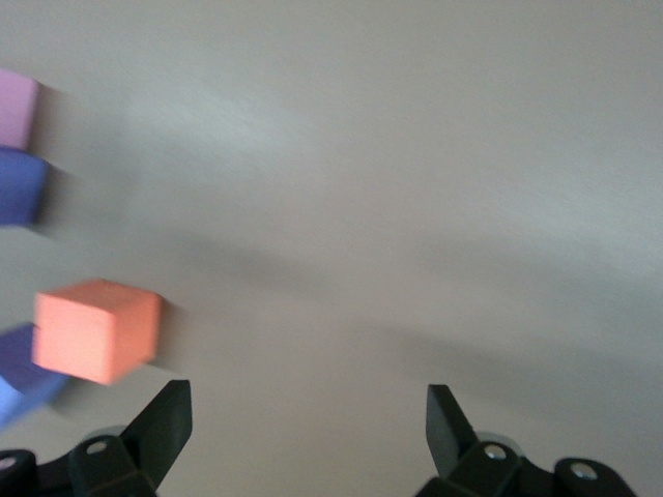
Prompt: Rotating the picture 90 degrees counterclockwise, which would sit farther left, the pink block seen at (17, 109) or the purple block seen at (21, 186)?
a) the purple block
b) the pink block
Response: b)

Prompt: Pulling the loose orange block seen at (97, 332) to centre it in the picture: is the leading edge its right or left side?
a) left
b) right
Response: b)

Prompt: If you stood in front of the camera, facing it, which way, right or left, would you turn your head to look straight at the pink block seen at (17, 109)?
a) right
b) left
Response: a)

